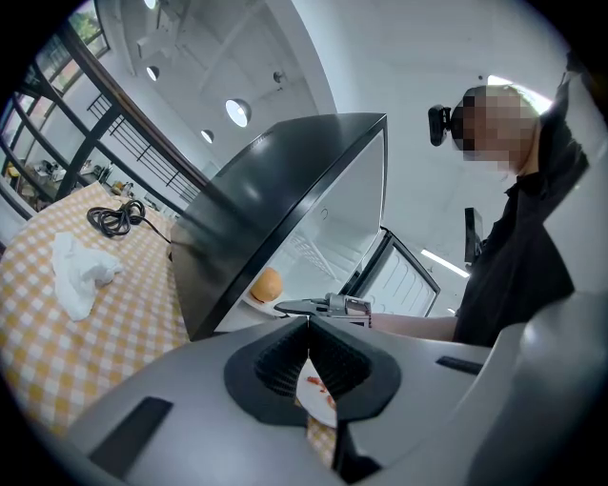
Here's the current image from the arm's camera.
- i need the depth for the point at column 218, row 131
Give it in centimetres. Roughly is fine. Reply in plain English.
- From the lens, the point at column 218, row 131 is about 281 centimetres away.
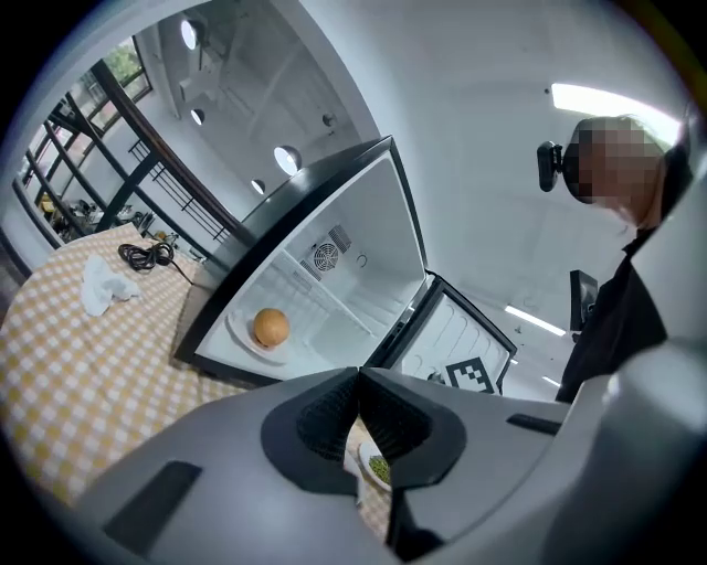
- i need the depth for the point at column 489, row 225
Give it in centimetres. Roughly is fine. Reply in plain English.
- From the lens, the point at column 489, row 225 is about 243 centimetres away.
